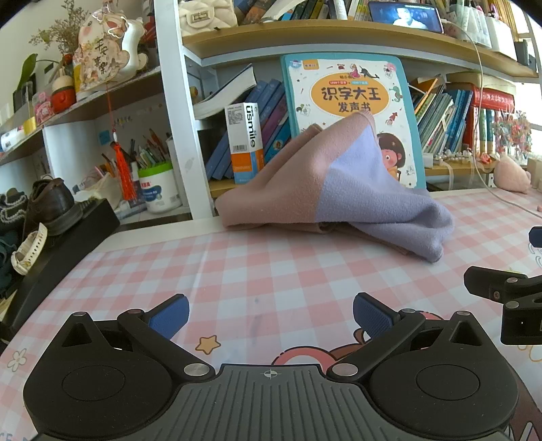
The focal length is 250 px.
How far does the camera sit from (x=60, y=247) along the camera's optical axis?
1.008ft

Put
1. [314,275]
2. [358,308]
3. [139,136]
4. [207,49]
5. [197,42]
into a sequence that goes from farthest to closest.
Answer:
[139,136] > [207,49] > [197,42] > [314,275] > [358,308]

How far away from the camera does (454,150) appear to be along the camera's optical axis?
468 millimetres

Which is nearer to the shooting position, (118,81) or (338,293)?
(338,293)

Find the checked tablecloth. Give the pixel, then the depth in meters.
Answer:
[237, 265], 0.285 meters

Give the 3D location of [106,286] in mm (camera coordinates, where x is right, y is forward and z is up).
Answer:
(-214, 273, -67)

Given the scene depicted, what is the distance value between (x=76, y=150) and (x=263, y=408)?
795 mm

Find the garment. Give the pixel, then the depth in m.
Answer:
[339,190], 0.265 m

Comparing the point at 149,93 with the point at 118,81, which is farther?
the point at 149,93

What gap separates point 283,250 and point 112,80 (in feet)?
1.469

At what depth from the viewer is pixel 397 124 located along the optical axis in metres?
0.391

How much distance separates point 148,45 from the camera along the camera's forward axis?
35.3 centimetres

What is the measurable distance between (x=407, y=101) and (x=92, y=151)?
0.850 m

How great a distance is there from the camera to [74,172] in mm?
533

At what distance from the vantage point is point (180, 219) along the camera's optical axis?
480mm

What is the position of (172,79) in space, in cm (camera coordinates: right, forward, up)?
(-16.3, 33.6, 25.5)

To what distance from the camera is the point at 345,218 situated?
0.270 meters

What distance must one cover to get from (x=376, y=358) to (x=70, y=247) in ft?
1.507

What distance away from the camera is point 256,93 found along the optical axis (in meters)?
0.438
